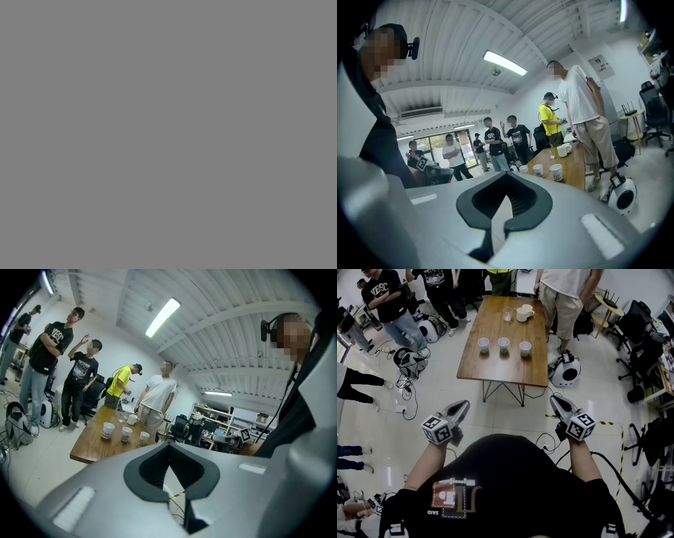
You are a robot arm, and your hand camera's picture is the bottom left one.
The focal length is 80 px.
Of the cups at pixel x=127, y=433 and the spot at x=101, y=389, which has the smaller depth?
Going with the cups at pixel x=127, y=433.
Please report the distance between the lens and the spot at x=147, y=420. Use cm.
I'd estimate 127.8 cm.
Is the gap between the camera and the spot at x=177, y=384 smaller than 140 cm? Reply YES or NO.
NO
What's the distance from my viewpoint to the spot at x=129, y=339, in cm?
That's 195.0 cm.
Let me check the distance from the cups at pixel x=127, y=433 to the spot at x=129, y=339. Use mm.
2791 mm or so.
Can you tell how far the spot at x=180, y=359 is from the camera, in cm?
About 272.5 cm from the camera.
